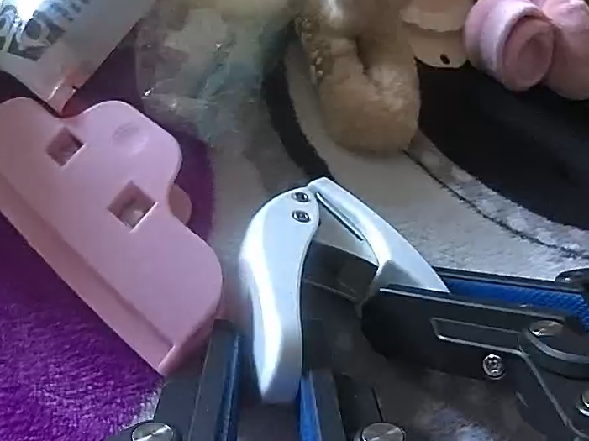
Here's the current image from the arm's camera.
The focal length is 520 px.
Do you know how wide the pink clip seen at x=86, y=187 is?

roughly 4.6 cm

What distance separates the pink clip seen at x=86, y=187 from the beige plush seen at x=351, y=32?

12.0 cm

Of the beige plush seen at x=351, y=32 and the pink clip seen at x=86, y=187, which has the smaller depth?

The closer one is the pink clip.

